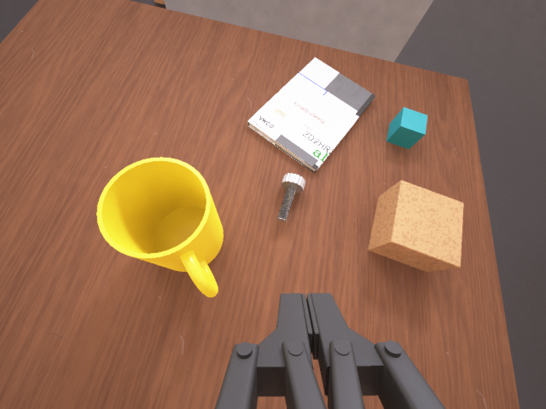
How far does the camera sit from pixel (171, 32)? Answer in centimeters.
about 38.5cm
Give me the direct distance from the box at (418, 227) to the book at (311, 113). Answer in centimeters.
about 20.6cm
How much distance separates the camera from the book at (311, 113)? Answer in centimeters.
about 34.4cm
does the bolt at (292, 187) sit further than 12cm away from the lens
yes
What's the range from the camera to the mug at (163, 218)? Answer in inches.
about 10.8in
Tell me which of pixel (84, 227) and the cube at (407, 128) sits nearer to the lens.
pixel (84, 227)
